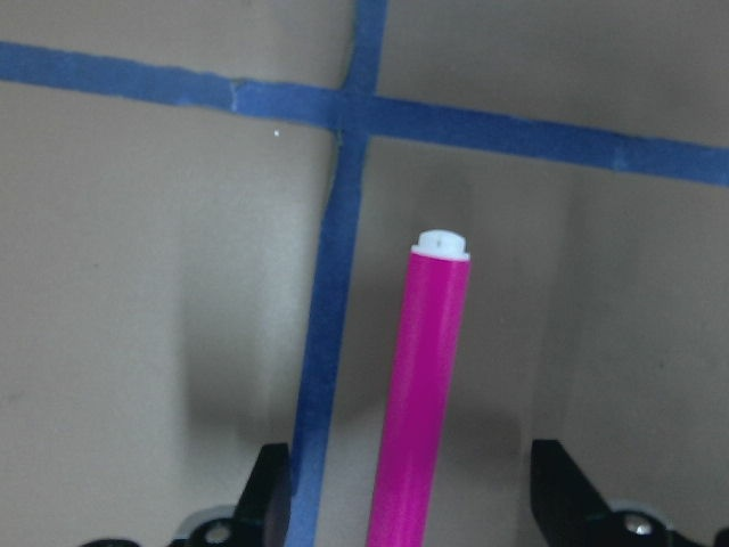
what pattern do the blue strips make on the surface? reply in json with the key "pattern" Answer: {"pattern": "a cross"}
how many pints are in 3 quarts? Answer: there are 6 pints in 3 quarts.
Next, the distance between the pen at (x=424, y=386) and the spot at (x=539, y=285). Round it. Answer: 4cm
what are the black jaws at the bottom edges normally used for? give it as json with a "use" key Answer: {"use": "gripping and picking up objects"}
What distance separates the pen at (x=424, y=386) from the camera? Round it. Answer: 15cm
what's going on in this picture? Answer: a bright pink stick with a white end lies between two black gripper fingers on a greyish surface marked with crossing blue tape.
